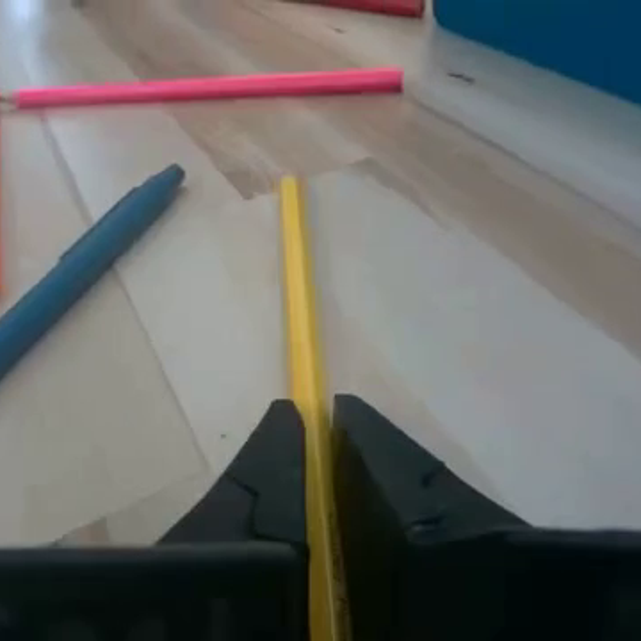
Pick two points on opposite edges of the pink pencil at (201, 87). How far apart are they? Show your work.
Actual span ≈ 14.3 cm
Endpoints: (9, 96), (401, 79)
Span in the image = sqrt((401 - 9)^2 + (96 - 79)^2) = 392 px
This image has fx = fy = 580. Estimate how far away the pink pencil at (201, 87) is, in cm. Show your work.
Depth = focal length * actual span / span in the image = 580 * 14.3 / 392 = 21.2 cm
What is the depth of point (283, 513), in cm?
6.5
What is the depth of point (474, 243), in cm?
13.6
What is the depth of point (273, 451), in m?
0.083
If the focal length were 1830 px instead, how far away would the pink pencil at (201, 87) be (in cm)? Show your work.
Depth = focal length * actual span / span in the image = 1830 * 14.3 / 392 = 66.8 cm
